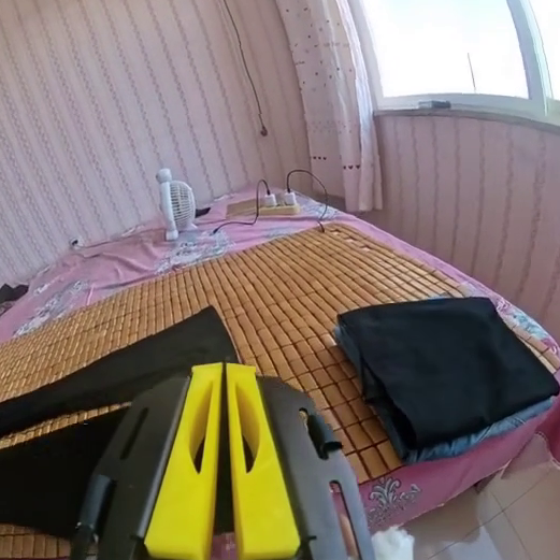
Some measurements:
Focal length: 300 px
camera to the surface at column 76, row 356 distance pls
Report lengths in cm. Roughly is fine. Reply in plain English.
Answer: The camera sees the surface at column 76, row 356 at a depth of 68 cm.
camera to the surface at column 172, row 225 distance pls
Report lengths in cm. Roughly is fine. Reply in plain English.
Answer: The camera sees the surface at column 172, row 225 at a depth of 137 cm.
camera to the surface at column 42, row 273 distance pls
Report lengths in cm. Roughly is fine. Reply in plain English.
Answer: The camera sees the surface at column 42, row 273 at a depth of 164 cm.
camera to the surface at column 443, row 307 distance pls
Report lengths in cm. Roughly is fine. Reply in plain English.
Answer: The camera sees the surface at column 443, row 307 at a depth of 50 cm.
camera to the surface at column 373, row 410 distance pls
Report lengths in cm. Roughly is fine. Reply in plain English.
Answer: The camera sees the surface at column 373, row 410 at a depth of 41 cm.
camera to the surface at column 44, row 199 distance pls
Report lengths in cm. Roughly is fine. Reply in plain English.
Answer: The camera sees the surface at column 44, row 199 at a depth of 174 cm.
